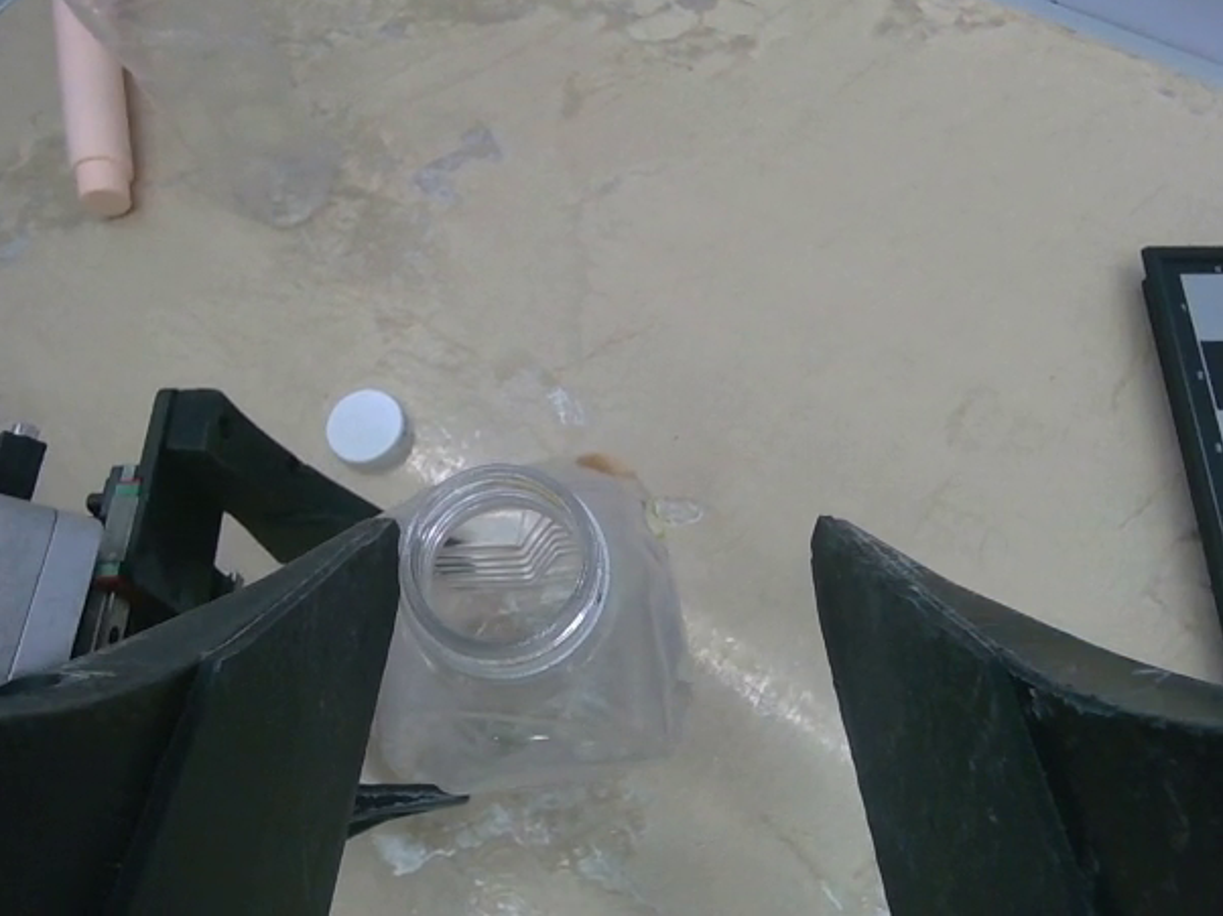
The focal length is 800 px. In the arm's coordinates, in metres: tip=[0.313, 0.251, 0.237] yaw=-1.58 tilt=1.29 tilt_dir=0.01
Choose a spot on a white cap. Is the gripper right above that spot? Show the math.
White cap: at (368, 437)
Where the gripper would land: (651, 683)
Gap right in the image ~ -0.135 m
Gap up in the image ~ 0.115 m
Image right, in the arm's axes = (cos(yaw), sin(yaw)) = (cos(-1.58), sin(-1.58)) = (-0.009, -1.000)
Image up, in the arm's axes = (-sin(yaw), cos(yaw)) = (1.000, -0.009)
Move = gap right * image right + gap up * image up = -0.135 * (-0.009, -1.000) + 0.115 * (1.000, -0.009) = (0.116, 0.134) m
Target = tip + move = (0.313, 0.251) + (0.116, 0.134) = (0.429, 0.385) m
Distance to move = sqrt(0.116**2 + 0.134**2) = 0.177 m
Lined up (within 0.02 m)? 0.177 >= 0.02, so no
